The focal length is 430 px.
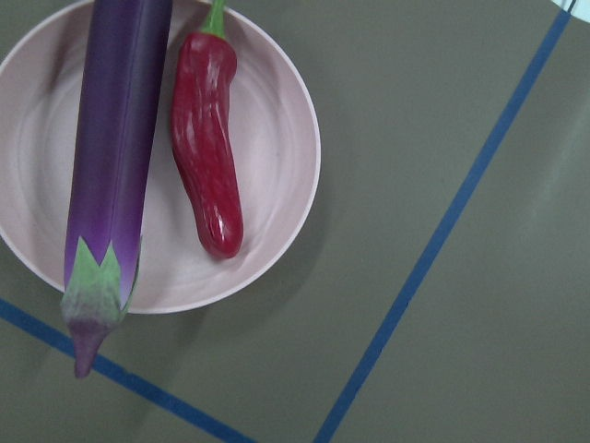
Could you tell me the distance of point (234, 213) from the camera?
25.7 cm

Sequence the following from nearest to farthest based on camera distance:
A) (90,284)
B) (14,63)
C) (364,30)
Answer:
(90,284), (14,63), (364,30)

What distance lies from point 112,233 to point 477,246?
24.3cm

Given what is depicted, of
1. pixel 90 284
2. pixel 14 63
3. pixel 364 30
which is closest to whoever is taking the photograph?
pixel 90 284

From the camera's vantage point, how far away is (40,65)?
25.8 centimetres

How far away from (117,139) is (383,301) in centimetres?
19.7

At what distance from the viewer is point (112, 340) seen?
273 mm

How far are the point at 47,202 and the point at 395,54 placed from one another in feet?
0.831

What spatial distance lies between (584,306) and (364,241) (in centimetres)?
17.5

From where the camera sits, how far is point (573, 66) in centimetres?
32.6

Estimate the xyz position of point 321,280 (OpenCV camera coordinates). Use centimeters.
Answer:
(1.8, 3.9, 29.2)

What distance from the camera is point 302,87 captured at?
0.882ft

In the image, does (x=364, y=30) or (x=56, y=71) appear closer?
(x=56, y=71)

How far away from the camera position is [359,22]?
12.05 inches

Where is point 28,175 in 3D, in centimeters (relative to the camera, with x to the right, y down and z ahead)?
(-16.2, -2.9, 25.9)

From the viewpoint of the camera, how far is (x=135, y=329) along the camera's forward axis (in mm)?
275

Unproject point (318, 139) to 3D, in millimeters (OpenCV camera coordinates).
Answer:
(15, -53, 269)

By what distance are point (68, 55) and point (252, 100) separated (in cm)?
11.7

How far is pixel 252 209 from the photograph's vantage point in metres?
0.283

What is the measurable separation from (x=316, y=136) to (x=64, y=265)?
0.526 feet

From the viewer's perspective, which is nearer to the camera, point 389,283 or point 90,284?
point 90,284

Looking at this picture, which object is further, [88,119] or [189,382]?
[189,382]

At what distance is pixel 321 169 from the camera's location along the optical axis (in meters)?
0.296
